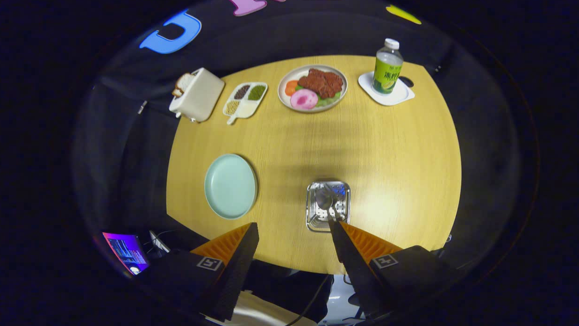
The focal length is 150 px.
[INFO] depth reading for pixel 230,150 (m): 0.459
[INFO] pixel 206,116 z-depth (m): 0.522
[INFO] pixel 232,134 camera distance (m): 0.471
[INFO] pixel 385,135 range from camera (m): 0.306
